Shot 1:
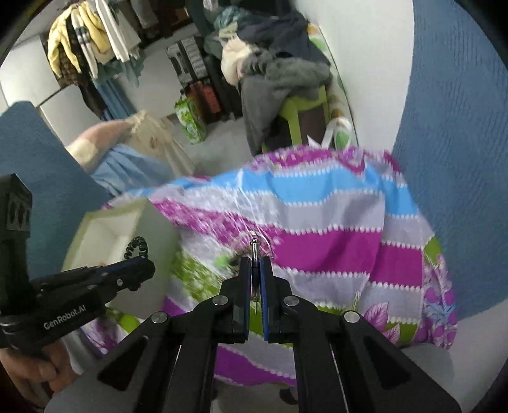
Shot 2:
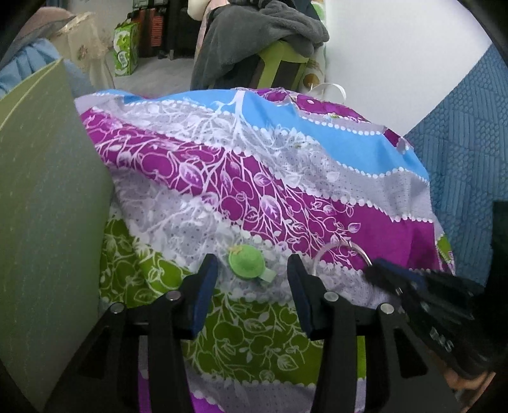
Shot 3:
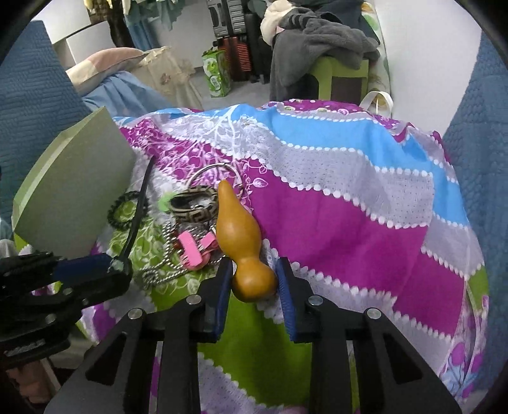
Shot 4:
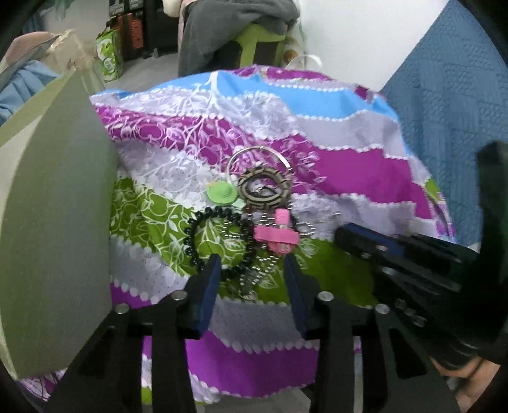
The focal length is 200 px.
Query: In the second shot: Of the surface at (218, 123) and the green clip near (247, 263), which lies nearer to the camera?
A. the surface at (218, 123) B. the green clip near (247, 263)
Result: B
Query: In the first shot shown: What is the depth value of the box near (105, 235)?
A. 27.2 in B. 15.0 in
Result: B
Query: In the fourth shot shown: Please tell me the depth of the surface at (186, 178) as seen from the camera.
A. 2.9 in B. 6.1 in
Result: B
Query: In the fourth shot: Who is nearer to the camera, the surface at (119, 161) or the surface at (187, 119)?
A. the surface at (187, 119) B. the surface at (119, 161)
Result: B
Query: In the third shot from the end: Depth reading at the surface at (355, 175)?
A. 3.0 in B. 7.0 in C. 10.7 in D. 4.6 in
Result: B
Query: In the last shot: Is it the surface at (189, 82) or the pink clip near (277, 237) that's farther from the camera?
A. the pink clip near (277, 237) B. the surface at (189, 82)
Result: B
